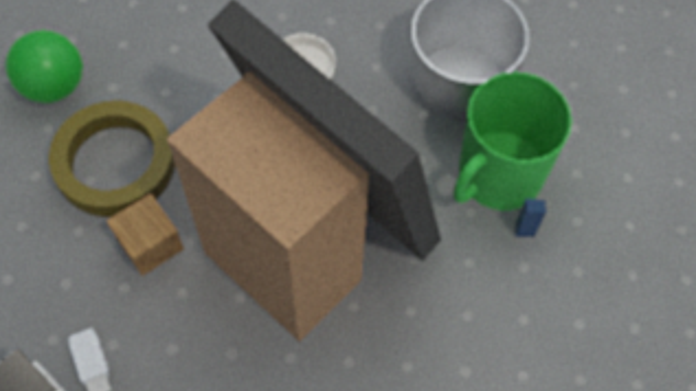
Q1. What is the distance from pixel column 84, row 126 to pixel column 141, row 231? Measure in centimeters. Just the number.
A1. 13

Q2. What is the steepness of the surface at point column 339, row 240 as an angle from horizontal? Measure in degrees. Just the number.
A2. 90

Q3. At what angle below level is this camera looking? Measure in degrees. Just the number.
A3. 65

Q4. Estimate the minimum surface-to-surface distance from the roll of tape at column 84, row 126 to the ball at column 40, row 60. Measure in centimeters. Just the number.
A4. 2

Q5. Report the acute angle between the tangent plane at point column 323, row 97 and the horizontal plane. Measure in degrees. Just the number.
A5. 13

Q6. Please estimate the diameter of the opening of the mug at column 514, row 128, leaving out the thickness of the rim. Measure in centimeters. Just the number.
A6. 9

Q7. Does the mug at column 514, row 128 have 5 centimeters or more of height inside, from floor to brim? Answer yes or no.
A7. yes

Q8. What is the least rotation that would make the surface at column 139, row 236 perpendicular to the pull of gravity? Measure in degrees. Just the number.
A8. 1

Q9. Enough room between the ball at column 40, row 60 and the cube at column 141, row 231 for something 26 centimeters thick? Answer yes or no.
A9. no

